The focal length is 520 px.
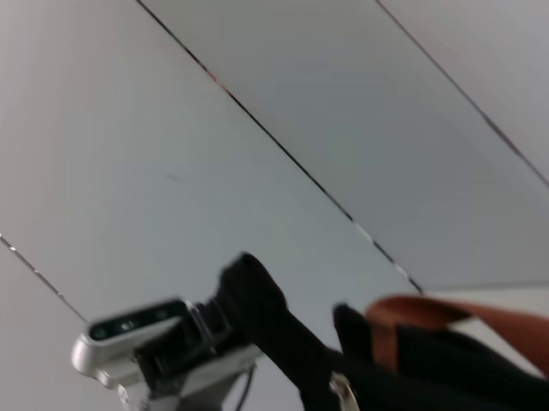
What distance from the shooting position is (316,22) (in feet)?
1.852

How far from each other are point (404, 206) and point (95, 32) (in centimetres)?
53.6

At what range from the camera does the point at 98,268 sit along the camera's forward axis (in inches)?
29.90

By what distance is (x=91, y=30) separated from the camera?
0.805 meters

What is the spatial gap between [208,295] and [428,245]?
33.3 cm

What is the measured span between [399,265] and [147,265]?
0.399 meters

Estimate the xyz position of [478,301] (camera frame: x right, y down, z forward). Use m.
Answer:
(0.262, 0.126, 0.693)

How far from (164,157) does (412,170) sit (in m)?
0.382

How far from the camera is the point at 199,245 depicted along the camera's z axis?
798mm

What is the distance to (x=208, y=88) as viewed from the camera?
2.743ft

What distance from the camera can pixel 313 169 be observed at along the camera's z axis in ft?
2.723

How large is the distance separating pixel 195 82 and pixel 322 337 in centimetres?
45.4

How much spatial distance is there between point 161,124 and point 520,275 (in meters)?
0.548

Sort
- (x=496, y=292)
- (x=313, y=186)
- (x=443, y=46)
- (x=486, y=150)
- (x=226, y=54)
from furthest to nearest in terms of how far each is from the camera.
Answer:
(x=313, y=186), (x=226, y=54), (x=496, y=292), (x=486, y=150), (x=443, y=46)

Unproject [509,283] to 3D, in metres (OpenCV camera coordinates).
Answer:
(0.286, 0.096, 0.653)

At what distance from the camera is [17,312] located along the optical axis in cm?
72.7

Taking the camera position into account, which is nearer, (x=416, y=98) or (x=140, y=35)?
(x=416, y=98)

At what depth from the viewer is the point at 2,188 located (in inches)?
29.40

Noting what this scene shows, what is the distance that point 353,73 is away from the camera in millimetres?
579

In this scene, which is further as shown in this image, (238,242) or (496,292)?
(238,242)

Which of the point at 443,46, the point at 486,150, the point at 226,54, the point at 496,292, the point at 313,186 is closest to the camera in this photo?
the point at 443,46

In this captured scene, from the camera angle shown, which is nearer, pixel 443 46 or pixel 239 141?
pixel 443 46

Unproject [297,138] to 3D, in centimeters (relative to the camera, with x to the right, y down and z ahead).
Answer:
(2.6, -10.5, 79.0)
